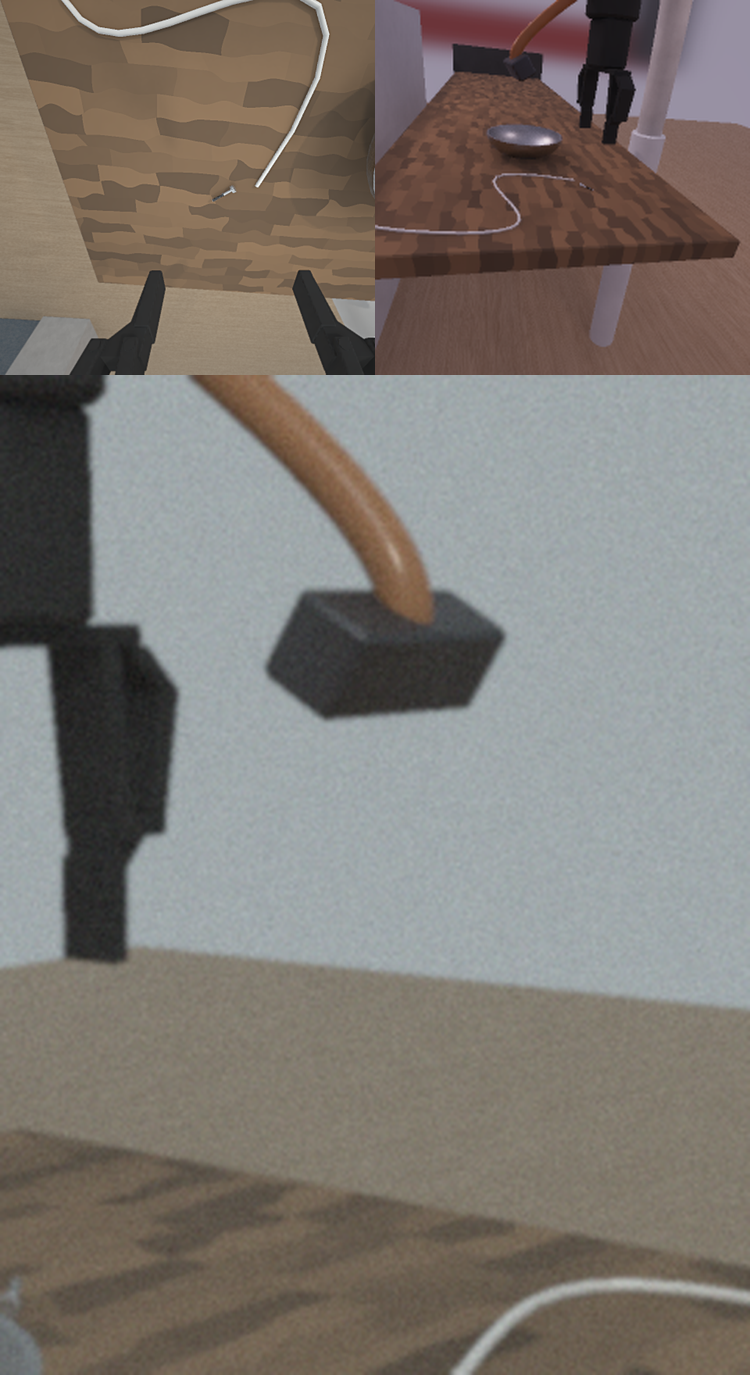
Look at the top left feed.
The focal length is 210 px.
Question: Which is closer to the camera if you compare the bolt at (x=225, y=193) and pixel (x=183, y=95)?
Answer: pixel (x=183, y=95)

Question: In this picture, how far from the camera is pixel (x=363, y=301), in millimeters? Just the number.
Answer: 333

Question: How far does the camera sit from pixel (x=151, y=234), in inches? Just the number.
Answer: 9.5

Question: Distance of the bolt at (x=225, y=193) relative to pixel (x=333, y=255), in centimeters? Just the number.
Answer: 16.3

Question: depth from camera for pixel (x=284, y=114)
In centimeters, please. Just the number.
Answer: 15.3

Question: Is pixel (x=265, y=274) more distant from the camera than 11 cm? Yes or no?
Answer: yes

